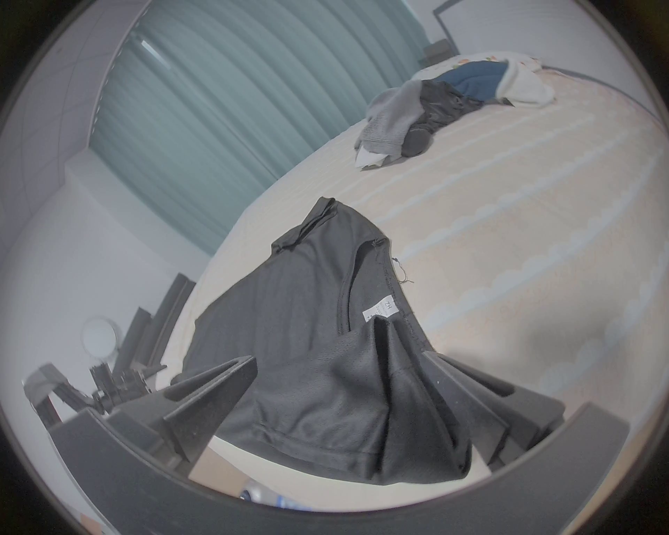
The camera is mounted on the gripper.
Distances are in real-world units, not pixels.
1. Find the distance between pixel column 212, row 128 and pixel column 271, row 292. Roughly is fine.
173 cm
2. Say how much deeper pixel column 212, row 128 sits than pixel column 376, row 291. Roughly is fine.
93 cm
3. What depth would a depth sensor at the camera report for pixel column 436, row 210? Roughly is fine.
19 cm
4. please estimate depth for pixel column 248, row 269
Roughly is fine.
46 cm
